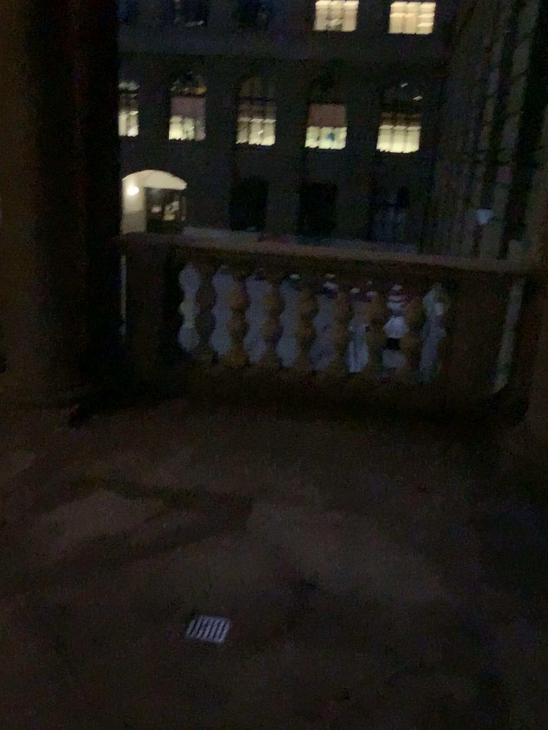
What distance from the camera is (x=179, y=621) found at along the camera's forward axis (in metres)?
2.49

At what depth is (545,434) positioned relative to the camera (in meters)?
3.76

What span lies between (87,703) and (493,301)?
319cm

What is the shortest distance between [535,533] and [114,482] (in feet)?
6.40

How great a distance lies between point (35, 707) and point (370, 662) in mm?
1039

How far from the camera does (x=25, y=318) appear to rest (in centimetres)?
402

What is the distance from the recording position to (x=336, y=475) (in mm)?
3716

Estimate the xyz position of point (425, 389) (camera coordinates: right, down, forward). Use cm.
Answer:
(95, 16, 457)

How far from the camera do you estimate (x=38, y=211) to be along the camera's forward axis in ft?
12.9

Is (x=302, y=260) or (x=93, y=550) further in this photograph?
(x=302, y=260)

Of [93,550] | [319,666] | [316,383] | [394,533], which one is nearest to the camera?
[319,666]

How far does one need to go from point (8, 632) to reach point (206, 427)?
6.45 feet

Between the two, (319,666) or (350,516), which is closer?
(319,666)

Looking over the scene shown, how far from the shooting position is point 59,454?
3.71 meters

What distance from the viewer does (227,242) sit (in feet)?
14.8

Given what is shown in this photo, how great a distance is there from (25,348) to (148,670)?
7.62 ft

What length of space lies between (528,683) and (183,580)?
125cm

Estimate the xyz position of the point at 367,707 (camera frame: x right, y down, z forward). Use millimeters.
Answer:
(278, 1020, 2157)

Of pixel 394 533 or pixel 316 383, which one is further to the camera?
pixel 316 383

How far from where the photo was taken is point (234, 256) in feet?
14.9

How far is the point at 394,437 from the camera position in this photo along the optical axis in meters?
4.23

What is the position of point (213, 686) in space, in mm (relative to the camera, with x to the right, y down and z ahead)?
(-184, 980, 2197)

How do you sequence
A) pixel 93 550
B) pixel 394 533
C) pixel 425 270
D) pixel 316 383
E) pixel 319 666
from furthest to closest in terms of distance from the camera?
pixel 316 383
pixel 425 270
pixel 394 533
pixel 93 550
pixel 319 666
